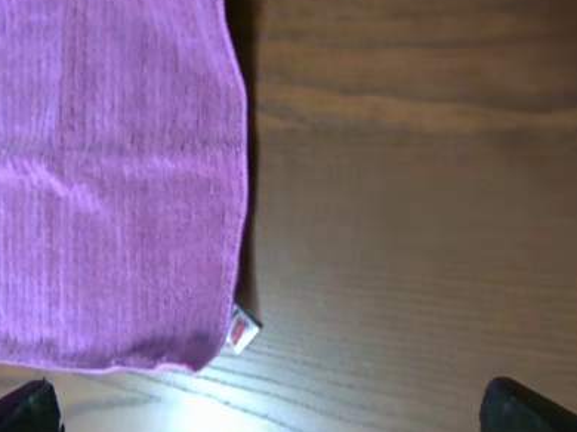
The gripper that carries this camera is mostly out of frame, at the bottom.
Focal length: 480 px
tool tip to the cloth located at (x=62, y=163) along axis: 0.239 m.
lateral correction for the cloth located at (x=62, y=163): Left.
